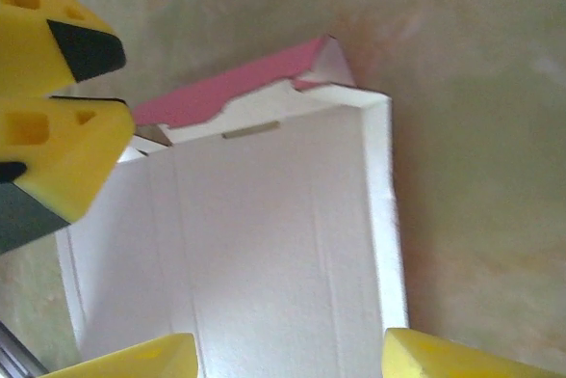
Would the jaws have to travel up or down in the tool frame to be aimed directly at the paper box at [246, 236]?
down
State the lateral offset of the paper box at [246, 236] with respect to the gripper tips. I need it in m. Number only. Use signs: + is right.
-0.022
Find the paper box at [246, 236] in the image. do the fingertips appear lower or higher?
lower
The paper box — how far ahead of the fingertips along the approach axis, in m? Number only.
0.114
